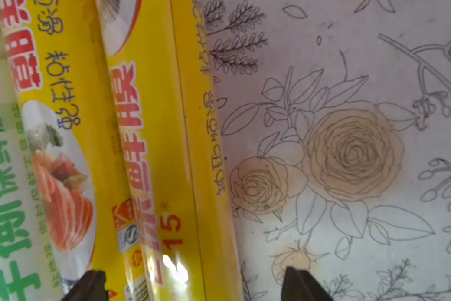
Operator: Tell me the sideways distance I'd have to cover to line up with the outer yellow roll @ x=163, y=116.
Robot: That's 1.0 centimeters left.
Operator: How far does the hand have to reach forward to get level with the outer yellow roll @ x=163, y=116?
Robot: Roughly 2.9 centimeters.
